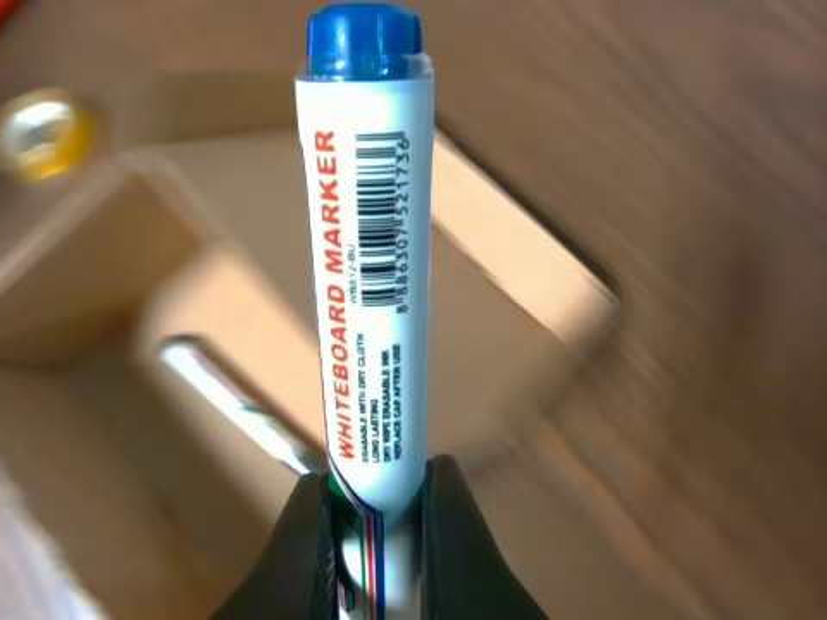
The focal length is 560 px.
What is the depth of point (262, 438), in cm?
32.2
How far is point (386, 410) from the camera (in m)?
0.073
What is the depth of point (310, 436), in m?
0.319
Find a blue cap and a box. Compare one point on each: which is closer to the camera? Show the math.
Blue cap: pixel (362, 35), depth ≈ 5.9 cm
Box: pixel (167, 257), depth ≈ 33.3 cm
Compare the depths: 5.9 < 33.3
Closer: blue cap
